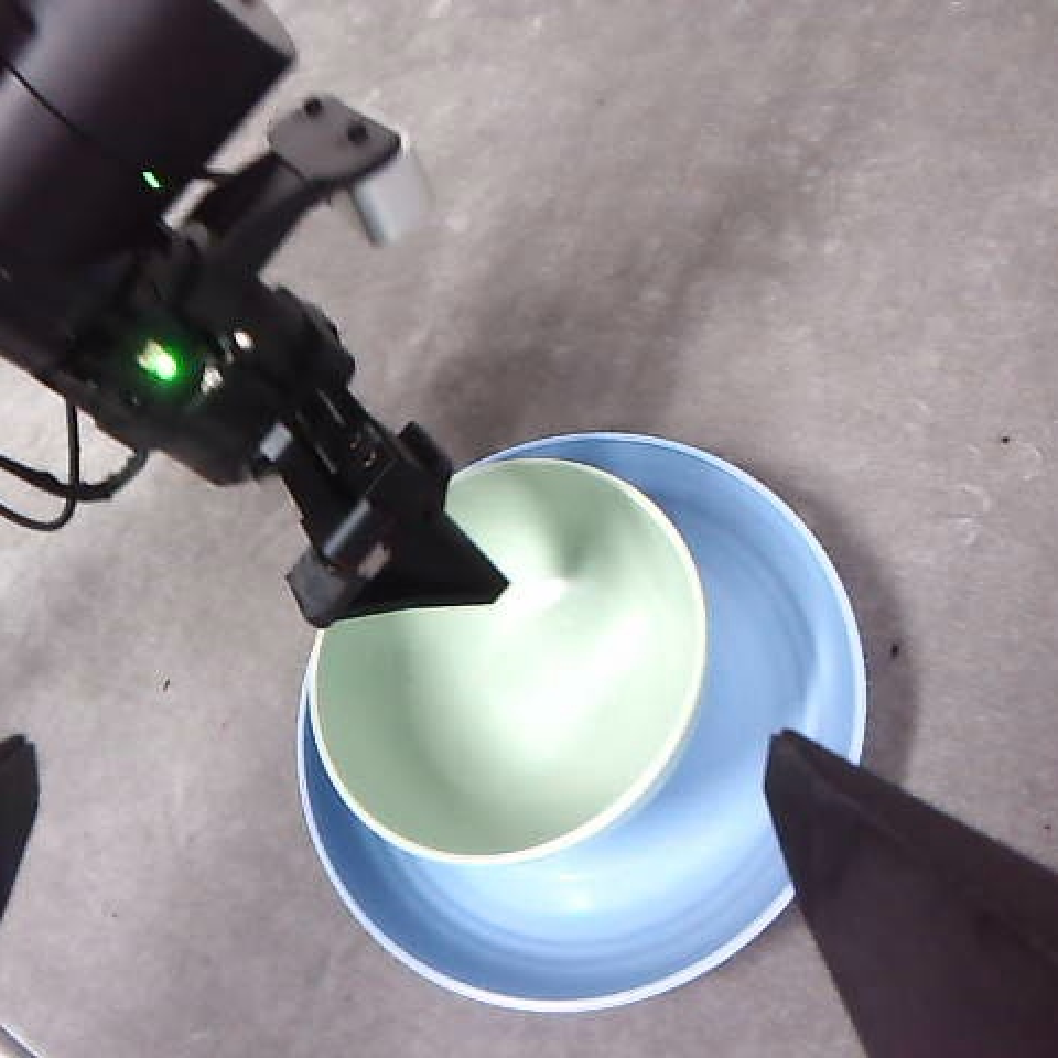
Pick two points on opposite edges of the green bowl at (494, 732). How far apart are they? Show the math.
Physical size ≈ 13.9 cm
Edges: (382, 834), (661, 510)
Size in pixels = √((661 - 382)² + (834 - 510)²) = 428 px
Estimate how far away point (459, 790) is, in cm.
34.6
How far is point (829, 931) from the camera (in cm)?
10.7
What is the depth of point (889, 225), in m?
0.385
